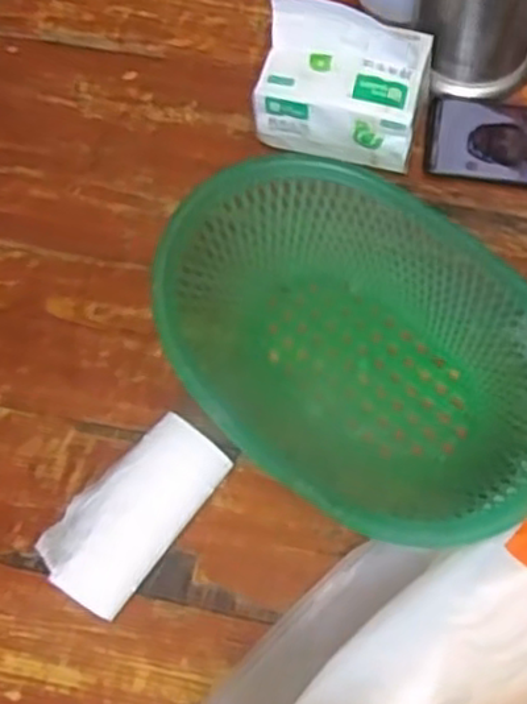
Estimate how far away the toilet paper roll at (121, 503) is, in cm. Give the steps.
Opposite edges: (197, 427), (65, 594)
Physical size ≈ 13.8 cm
Apparent size = √((197 − 65)² + (594 − 427)²) = 213 px
Focal length ≈ 860 px
Depth = focal length × physical size / apparent size = 860 × 13.8 / 213 = 55.7 cm
